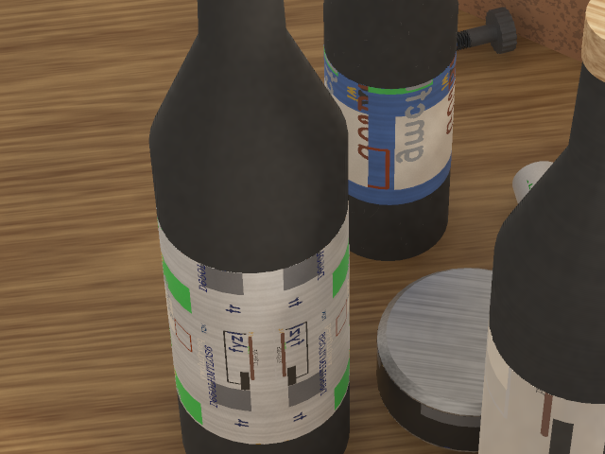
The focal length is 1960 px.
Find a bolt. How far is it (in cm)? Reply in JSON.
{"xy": [492, 32], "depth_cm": 103.5}
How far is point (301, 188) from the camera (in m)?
0.723
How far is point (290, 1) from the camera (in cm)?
107.9
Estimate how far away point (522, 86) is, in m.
1.029
